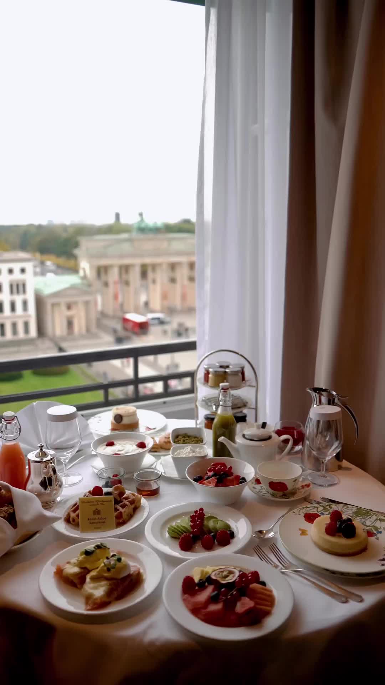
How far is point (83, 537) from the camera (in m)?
1.187
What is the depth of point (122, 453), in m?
1.467
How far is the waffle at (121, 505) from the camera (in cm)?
123.4
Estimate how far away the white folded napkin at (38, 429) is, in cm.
170.1
